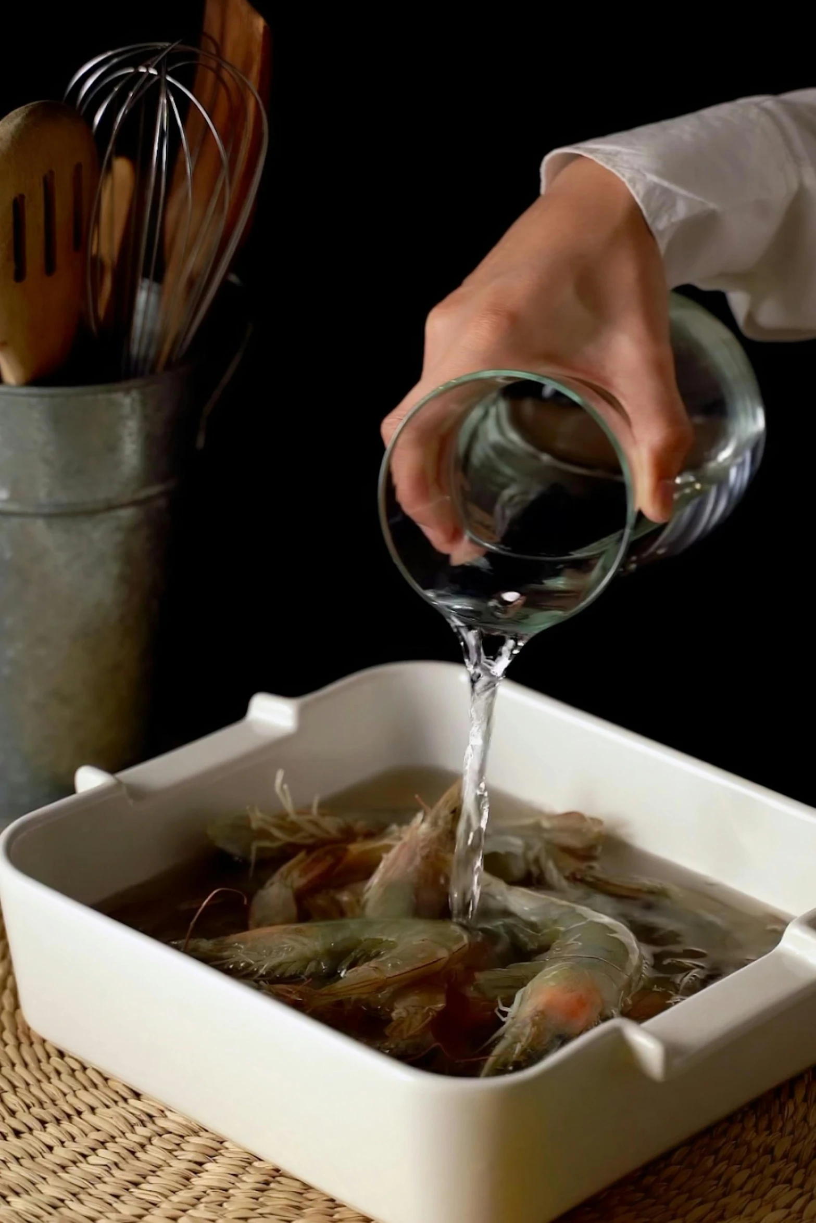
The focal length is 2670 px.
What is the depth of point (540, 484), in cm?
91.3
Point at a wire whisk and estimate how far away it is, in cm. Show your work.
Location: (166, 192)
Opposite edges: (147, 373), (179, 43)
Size in the image = √((179 - 147)² + (373 - 43)²) = 332 px
Actual size ≈ 12.2 cm
Depth = focal length × actual size / size in the image = 2670 × 12.2 / 332 = 98.1 cm
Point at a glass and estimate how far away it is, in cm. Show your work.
Location: (555, 484)
Opposite edges: (390, 550), (761, 400)
Size in the image = √((761 - 390)² + (550 - 400)²) = 400 px
Actual size ≈ 13.4 cm
Depth = focal length × actual size / size in the image = 2670 × 13.4 / 400 = 89.4 cm
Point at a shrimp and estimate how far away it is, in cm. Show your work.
Location: (339, 953)
Opposite edges: (190, 953), (466, 951)
Size in the image = √((466 - 190)² + (953 - 951)²) = 276 px
Actual size ≈ 8.7 cm
Depth = focal length × actual size / size in the image = 2670 × 8.7 / 276 = 84.2 cm
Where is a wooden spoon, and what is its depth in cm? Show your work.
Location: (110, 234)
Opposite edges: (102, 326), (121, 156)
Size in the image = √((121 - 102)² + (326 - 156)²) = 171 px
Actual size ≈ 6.3 cm
Depth = focal length × actual size / size in the image = 2670 × 6.3 / 171 = 98.4 cm
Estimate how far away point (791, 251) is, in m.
1.016
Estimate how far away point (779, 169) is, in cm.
97.8
